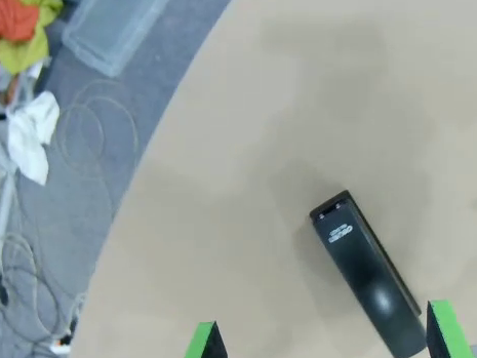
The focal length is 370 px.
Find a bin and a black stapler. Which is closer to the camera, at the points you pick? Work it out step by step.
Bin: pixel (118, 12), depth: about 104.7 cm
Black stapler: pixel (366, 274), depth: about 22.8 cm
Compare the depths: 22.8 < 104.7
Closer to the camera: black stapler
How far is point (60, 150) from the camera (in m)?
1.160
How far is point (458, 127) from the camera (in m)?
0.246
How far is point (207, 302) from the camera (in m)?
0.297
